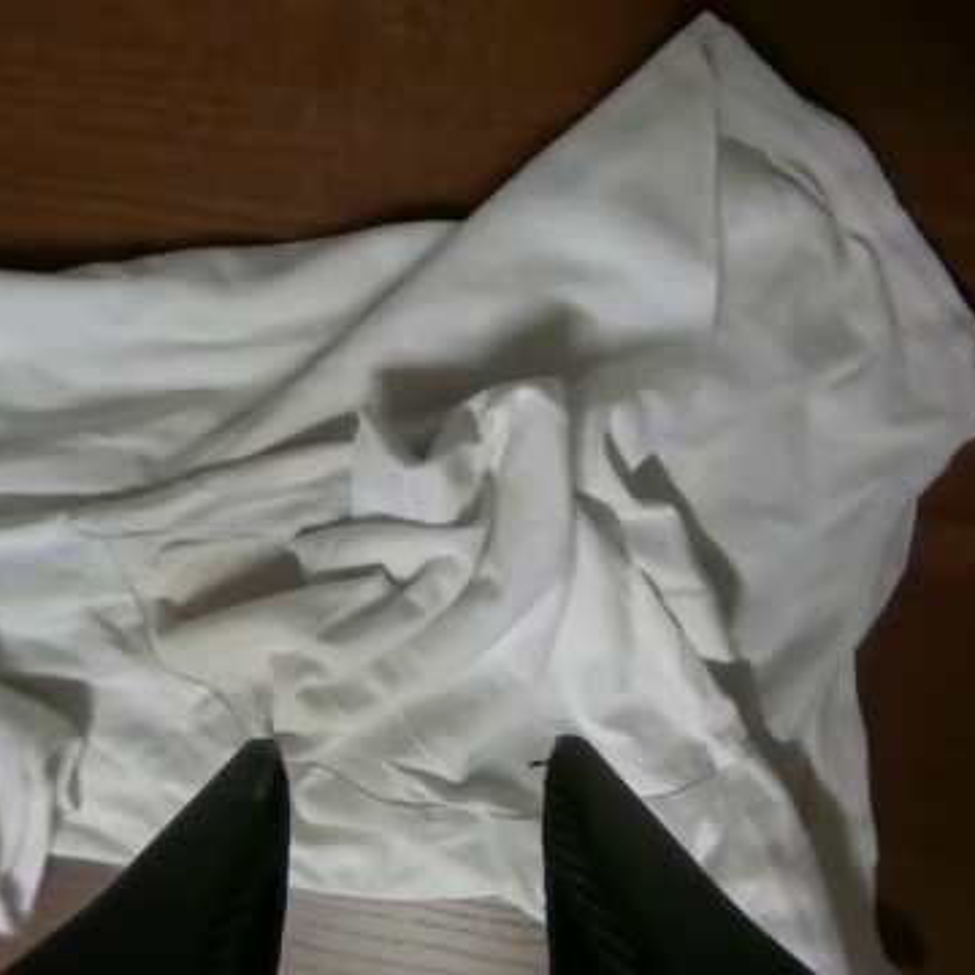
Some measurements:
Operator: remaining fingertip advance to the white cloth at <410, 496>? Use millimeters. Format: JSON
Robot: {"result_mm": 154}
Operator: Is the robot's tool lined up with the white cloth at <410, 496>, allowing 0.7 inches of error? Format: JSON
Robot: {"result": false}
